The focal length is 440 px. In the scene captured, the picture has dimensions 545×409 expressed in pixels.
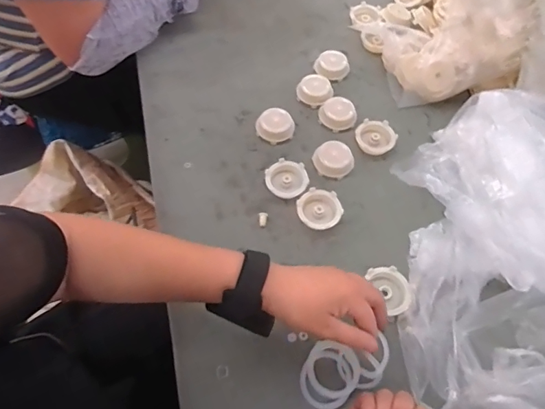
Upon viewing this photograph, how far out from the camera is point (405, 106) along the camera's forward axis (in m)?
0.652

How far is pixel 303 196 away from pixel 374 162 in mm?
122

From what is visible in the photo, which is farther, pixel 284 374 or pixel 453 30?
pixel 453 30

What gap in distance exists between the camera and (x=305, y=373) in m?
0.461

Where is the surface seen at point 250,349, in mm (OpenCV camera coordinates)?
(-24, 155, 472)

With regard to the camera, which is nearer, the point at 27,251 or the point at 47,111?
the point at 27,251

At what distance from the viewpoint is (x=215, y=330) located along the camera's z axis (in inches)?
18.81

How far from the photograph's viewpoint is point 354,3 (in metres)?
0.767

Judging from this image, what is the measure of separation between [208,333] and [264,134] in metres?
0.280

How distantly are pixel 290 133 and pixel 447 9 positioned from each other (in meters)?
0.341

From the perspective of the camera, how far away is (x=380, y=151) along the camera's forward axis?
60.9cm

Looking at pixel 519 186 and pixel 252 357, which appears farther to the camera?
pixel 252 357

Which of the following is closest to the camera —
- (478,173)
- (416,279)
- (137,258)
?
(137,258)

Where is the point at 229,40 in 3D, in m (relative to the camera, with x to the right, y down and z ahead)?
(-0.072, -0.275, 0.719)

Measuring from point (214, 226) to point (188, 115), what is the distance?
0.189 m

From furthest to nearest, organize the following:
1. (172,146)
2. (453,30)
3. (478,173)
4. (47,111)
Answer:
(47,111)
(453,30)
(172,146)
(478,173)

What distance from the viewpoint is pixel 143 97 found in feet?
2.152

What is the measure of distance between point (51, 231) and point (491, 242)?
1.324ft

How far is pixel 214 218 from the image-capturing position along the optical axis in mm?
556

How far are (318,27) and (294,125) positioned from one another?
227mm

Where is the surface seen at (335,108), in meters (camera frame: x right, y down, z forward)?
(0.089, -0.138, 0.619)

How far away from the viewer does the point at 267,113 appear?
2.003 feet

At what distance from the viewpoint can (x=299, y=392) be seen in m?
0.454
